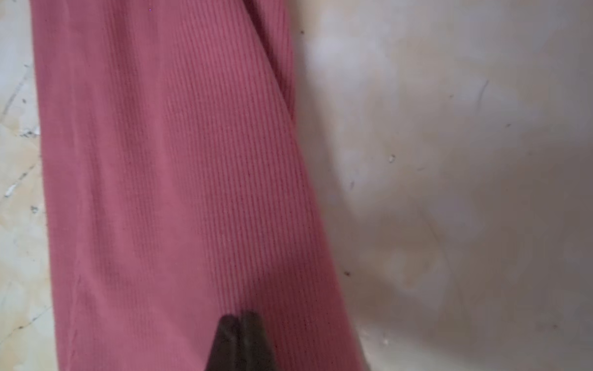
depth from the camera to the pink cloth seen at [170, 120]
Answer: 4.1 inches.
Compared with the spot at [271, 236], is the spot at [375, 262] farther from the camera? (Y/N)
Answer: Y.
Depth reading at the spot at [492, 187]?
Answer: 4.6 inches.
